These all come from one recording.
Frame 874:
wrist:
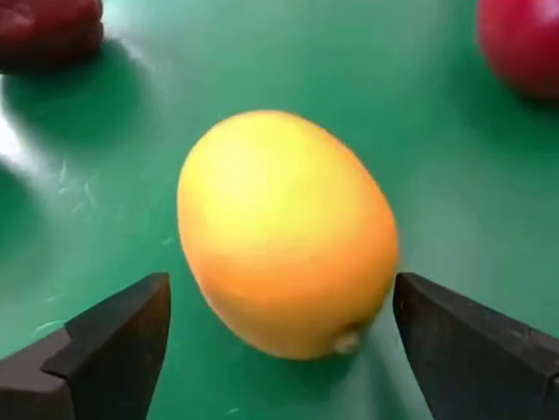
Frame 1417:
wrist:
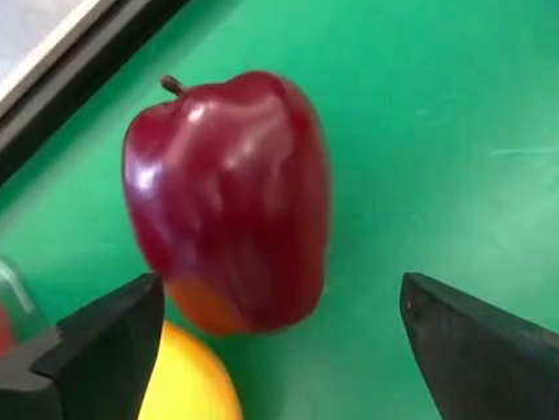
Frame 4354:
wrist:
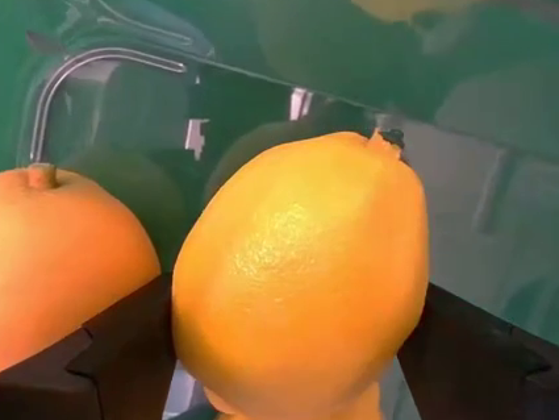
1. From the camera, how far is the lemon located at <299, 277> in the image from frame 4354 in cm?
7.5
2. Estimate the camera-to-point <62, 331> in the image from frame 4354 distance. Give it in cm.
8.3
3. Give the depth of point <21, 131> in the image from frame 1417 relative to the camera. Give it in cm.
17.4
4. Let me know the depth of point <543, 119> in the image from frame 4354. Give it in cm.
14.3
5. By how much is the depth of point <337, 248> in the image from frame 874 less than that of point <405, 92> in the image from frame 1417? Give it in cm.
7.3
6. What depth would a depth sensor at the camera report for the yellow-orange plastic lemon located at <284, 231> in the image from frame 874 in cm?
9.6
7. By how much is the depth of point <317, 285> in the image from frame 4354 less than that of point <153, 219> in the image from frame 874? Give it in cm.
8.9
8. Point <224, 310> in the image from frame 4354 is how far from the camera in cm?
7.7
